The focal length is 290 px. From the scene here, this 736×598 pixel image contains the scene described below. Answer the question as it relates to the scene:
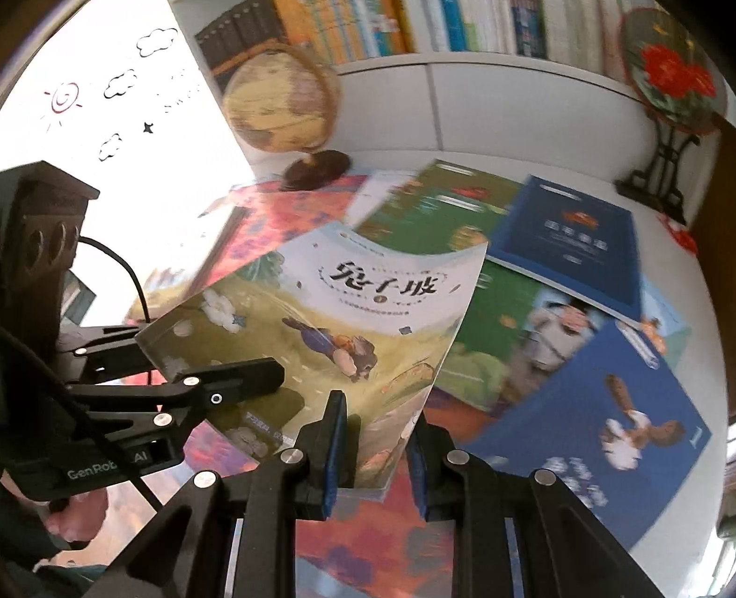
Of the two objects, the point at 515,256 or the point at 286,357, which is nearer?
the point at 286,357

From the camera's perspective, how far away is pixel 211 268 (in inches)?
14.80

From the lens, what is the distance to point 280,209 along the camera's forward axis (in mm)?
419

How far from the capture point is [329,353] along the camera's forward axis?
0.525ft

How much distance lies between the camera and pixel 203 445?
0.22 metres

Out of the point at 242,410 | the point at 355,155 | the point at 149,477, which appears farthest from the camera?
the point at 355,155

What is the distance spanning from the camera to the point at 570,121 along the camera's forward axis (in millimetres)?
300

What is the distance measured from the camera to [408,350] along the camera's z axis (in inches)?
5.82

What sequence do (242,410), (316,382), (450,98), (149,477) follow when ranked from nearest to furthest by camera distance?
(242,410) < (316,382) < (149,477) < (450,98)

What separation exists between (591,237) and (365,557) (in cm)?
35.7

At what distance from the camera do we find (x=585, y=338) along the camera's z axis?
0.608 ft

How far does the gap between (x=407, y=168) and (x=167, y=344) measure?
43.0 cm

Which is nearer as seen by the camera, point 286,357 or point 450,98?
point 286,357

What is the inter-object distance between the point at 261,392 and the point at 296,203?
35.1 centimetres

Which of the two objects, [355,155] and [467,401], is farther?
[355,155]

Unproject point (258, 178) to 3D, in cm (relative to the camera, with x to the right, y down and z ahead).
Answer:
(-24.2, -27.1, 57.0)

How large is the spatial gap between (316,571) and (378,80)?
2.059 ft

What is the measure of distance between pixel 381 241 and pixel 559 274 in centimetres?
18.1

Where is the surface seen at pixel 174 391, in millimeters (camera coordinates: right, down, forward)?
(-75, 34, 88)

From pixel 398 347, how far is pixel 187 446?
23.6cm

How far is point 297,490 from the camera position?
0.207ft

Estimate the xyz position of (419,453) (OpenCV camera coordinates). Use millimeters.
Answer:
(16, 47, 79)

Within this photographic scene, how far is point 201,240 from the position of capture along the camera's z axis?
0.40 metres
